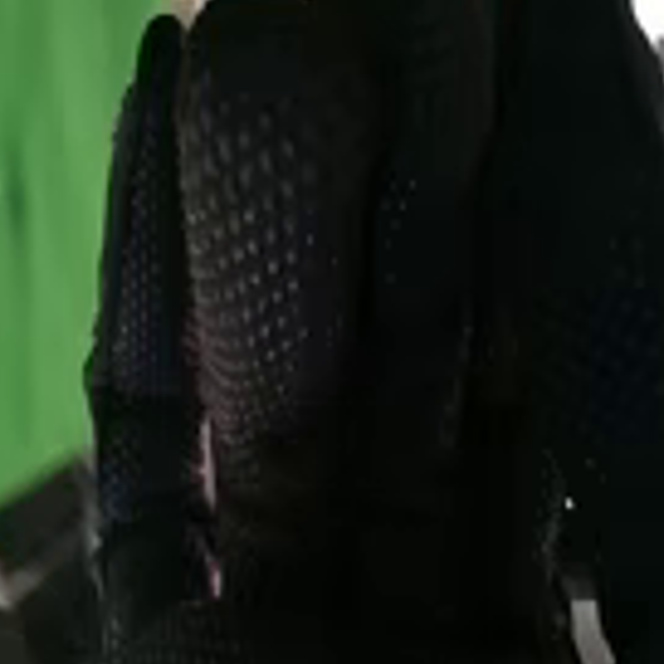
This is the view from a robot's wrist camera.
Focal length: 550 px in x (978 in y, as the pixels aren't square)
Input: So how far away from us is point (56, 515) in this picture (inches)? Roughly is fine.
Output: ~142 inches.
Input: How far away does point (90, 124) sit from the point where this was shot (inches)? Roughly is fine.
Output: ~57 inches.
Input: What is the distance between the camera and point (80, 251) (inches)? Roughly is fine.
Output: ~61 inches.
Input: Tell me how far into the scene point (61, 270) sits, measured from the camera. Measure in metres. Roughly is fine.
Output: ~1.52 metres.
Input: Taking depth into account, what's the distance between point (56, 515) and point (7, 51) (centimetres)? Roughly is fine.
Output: ~283 centimetres.
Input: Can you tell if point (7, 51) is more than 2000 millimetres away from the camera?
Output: No.
